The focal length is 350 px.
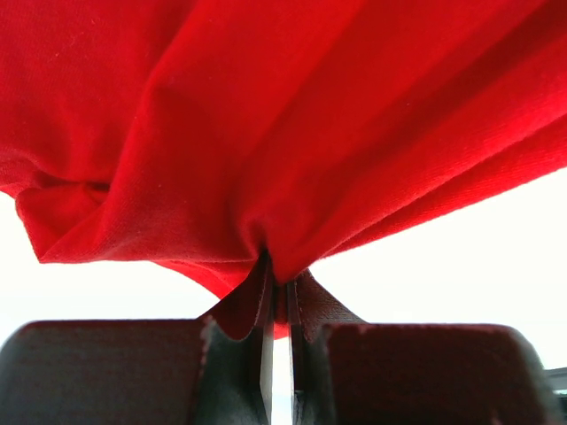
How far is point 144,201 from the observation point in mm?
102

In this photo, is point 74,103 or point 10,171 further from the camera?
point 10,171

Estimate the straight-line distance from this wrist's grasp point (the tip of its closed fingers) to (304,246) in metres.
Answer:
0.042

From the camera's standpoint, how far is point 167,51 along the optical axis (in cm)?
8.2

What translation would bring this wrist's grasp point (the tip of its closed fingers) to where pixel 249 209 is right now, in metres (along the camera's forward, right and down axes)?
(-0.040, -0.009, -0.018)

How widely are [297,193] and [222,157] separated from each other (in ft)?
0.081

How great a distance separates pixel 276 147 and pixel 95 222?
0.064 metres

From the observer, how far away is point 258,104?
0.091 m

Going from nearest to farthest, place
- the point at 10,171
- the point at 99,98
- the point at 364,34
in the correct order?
the point at 364,34
the point at 99,98
the point at 10,171

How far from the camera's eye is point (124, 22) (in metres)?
0.081

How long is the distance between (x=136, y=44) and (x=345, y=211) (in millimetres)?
69

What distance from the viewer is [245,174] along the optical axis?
0.106 meters

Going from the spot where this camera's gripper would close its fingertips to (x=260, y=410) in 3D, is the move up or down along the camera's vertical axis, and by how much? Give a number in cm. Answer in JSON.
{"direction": "down", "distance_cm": 2.4}

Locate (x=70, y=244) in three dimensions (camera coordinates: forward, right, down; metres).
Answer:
(0.113, -0.070, 0.011)

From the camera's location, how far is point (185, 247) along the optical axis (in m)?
0.118

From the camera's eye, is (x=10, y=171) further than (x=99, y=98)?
Yes

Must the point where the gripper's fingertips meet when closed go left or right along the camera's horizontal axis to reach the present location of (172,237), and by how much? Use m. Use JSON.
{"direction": "left", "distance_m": 0.034}

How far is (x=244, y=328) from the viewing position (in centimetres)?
6.8

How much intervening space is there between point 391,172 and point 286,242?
0.041 m

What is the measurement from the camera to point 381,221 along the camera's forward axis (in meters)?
0.107

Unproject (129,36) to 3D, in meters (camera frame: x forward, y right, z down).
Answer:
(0.083, -0.037, -0.043)

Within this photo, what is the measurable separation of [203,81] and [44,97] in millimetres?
52

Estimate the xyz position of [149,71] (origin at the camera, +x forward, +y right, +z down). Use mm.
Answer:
(88, -34, -36)

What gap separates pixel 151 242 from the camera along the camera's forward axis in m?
0.114

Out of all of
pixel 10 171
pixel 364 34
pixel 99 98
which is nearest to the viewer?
pixel 364 34

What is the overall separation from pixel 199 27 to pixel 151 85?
20 millimetres

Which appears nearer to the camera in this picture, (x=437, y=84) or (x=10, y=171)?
(x=437, y=84)
